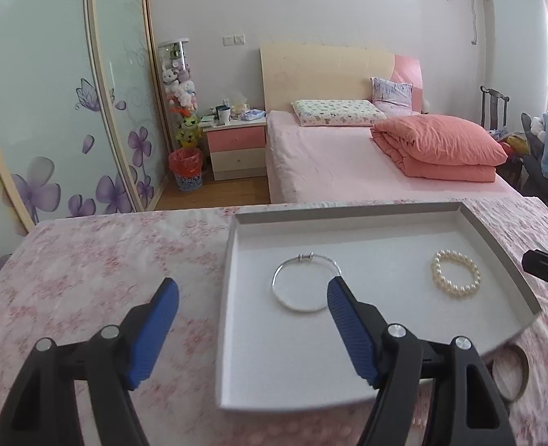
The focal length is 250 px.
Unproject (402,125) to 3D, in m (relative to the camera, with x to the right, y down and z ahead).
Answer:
(0.647, -0.474, 1.065)

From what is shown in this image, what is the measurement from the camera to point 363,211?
0.290m

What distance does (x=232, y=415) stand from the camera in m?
0.142

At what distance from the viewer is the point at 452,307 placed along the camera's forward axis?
0.652 ft

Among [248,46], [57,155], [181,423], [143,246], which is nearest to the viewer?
[181,423]

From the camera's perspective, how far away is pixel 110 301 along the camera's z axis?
0.219 m

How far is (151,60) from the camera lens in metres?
1.539

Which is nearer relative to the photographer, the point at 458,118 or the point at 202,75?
the point at 458,118

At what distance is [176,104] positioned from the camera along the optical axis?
170.8cm

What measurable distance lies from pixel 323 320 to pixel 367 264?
86mm

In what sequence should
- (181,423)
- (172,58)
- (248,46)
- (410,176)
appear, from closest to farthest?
1. (181,423)
2. (410,176)
3. (172,58)
4. (248,46)

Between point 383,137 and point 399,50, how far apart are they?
1236 millimetres

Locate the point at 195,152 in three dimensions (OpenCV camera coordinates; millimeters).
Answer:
(-612, -554, 1845)

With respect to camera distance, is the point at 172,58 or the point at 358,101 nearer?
the point at 172,58

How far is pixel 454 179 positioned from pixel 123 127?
6.145 feet

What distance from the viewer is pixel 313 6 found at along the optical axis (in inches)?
57.13

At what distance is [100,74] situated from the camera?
925 millimetres

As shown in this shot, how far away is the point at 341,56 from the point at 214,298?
7.018ft

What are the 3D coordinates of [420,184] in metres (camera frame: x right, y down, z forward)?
(0.672, -0.169, 0.999)

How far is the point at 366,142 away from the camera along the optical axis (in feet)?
4.522

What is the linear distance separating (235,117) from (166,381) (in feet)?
6.231

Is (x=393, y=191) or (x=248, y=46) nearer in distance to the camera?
(x=393, y=191)

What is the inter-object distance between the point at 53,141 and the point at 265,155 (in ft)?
4.762
